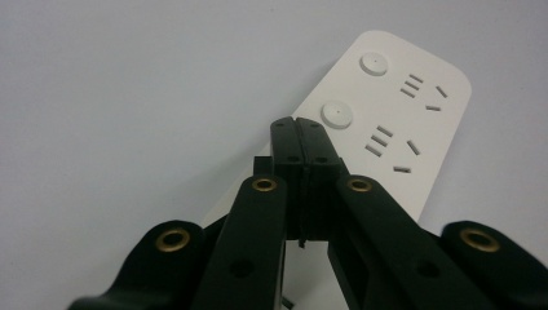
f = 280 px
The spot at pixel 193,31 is 0 mm above the table.
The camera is 133 mm above the table.
